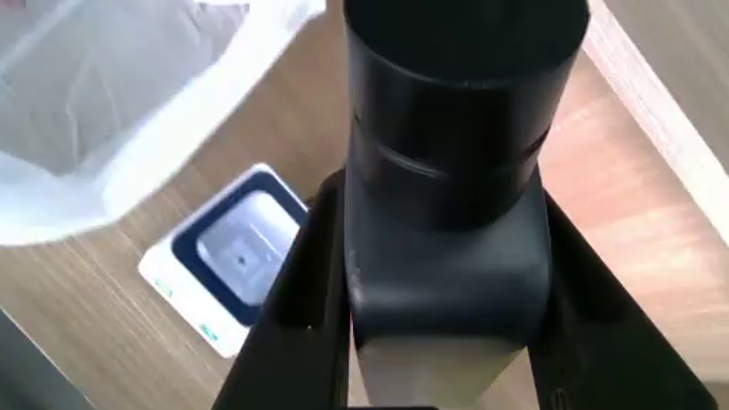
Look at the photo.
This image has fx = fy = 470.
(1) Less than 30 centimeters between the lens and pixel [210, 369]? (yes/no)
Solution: no
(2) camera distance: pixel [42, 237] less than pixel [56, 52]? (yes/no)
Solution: yes
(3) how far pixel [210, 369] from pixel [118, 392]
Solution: 6.2 centimeters
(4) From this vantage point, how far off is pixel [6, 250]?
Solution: 32.0 centimeters
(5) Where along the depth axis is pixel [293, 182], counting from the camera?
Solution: 41.6 centimeters
